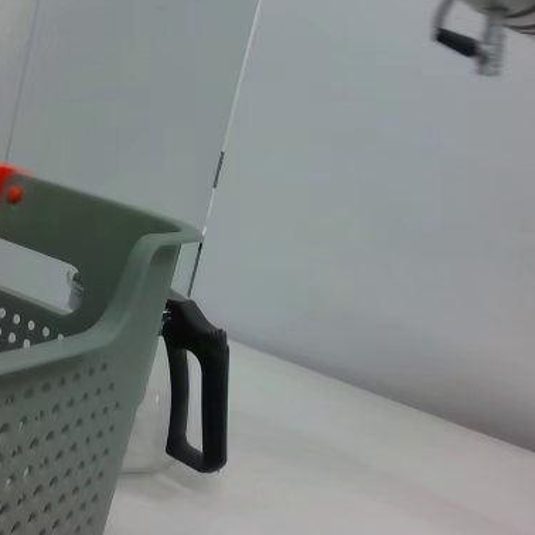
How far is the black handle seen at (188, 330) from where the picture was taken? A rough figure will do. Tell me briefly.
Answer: 0.55 m.
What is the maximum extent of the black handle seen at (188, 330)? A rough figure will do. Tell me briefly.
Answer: It measures roughly 0.11 m.
